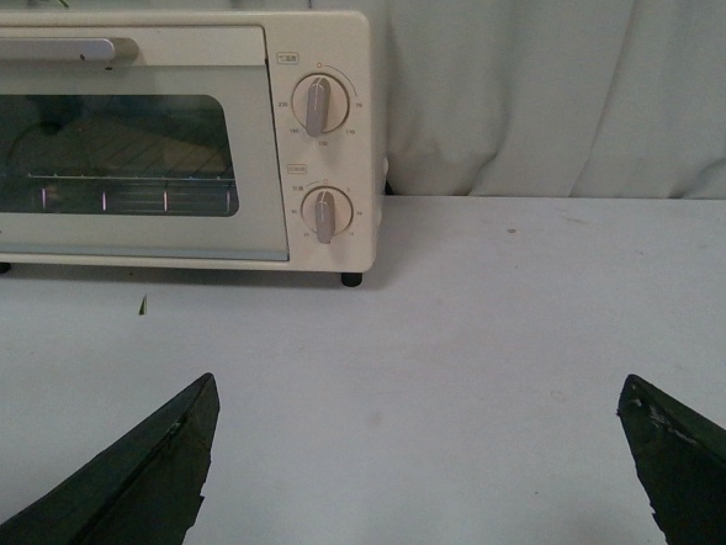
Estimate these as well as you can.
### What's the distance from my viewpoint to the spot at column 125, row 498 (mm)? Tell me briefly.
Roughly 68 millimetres.

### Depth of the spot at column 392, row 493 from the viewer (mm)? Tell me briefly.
The spot at column 392, row 493 sits about 245 millimetres away.

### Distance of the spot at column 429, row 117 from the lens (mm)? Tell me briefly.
I'd say 506 millimetres.

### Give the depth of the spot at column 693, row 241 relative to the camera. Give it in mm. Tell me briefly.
Around 463 millimetres.

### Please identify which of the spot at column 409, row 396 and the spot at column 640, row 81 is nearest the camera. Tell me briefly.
The spot at column 409, row 396 is closer to the camera.

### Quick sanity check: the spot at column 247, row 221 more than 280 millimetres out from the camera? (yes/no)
yes

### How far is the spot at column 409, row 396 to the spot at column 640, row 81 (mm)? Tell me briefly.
Just about 391 millimetres.

